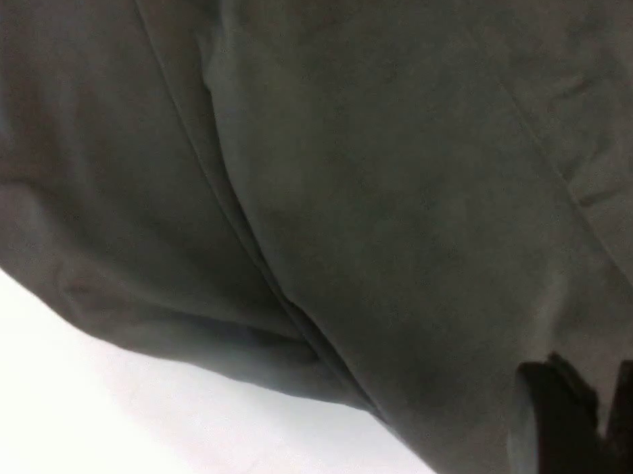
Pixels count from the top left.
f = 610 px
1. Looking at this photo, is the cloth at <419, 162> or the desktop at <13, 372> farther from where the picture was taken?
the desktop
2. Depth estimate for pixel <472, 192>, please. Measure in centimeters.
26.0 cm
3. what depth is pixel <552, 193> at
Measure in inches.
10.1 in
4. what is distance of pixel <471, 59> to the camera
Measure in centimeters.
26.7 cm
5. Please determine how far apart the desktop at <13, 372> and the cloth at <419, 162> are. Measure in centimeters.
21.9 cm
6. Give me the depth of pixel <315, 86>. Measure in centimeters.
27.6 cm
